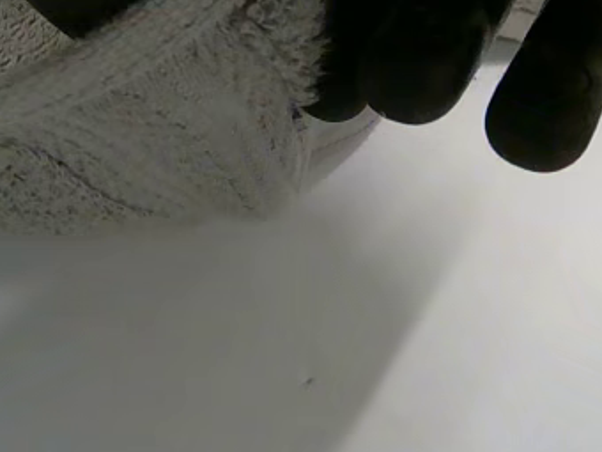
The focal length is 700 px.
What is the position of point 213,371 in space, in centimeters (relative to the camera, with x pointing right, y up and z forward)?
(-2.6, -4.4, 21.6)

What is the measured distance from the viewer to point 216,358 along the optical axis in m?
0.219

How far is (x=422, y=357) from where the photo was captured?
24.7 centimetres

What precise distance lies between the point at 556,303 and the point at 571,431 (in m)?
0.053

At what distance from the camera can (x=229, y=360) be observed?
22.0cm

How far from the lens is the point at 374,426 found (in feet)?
0.747

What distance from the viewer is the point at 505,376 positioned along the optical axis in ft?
0.844

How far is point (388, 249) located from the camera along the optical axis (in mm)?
268

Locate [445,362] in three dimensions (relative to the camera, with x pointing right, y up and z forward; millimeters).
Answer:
(51, -48, 250)

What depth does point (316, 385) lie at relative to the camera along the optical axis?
0.227 meters

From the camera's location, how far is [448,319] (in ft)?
0.857

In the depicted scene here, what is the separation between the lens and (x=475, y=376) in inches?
9.93

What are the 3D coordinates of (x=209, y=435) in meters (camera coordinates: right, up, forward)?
(-0.026, -0.060, 0.208)
